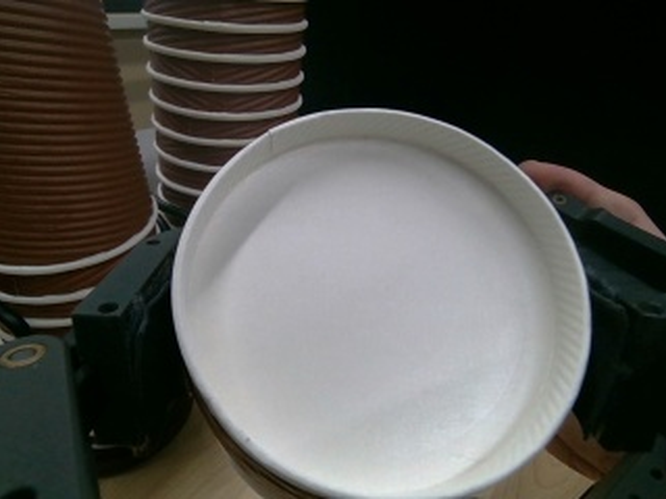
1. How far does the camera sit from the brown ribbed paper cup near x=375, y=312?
3.7 in
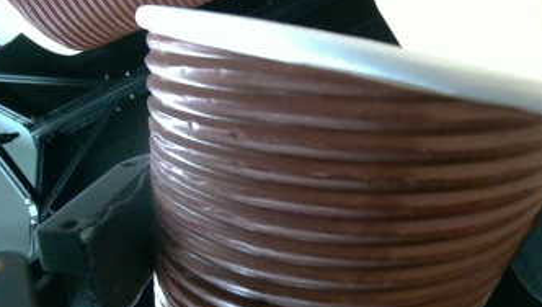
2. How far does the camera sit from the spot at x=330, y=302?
2.4 in
